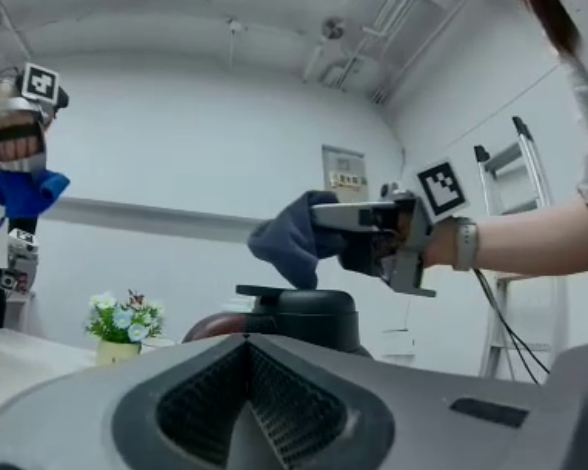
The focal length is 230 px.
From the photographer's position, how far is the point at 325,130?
2.154 m

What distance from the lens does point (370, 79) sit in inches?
91.74

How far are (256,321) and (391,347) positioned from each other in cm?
209.9

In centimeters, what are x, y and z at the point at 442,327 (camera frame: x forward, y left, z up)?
(165.1, -115.7, -70.2)

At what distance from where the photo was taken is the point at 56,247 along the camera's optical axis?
118.3 cm

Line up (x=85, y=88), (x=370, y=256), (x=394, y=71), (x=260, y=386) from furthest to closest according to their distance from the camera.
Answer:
(x=394, y=71), (x=85, y=88), (x=370, y=256), (x=260, y=386)

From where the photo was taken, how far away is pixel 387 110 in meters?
2.564

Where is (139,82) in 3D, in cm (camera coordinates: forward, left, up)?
(156.5, 136.0, 141.8)

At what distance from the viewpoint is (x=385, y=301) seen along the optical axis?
2.042 metres

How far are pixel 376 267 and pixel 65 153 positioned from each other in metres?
2.228

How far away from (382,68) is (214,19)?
5.881 ft

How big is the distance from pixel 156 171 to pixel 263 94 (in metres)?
1.268

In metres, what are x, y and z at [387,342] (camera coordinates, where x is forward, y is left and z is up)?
(1.905, -0.817, -0.914)

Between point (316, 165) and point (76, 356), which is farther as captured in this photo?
point (316, 165)

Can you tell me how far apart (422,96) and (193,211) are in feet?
7.984

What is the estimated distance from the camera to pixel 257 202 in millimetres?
1751

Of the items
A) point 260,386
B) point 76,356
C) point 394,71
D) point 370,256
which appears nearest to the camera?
point 260,386

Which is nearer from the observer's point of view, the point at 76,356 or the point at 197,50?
the point at 76,356

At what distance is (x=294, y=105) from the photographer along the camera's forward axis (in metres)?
2.094

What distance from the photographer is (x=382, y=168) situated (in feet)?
7.588

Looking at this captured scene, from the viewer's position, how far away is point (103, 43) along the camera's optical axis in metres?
1.413

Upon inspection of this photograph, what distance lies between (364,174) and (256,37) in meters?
1.683
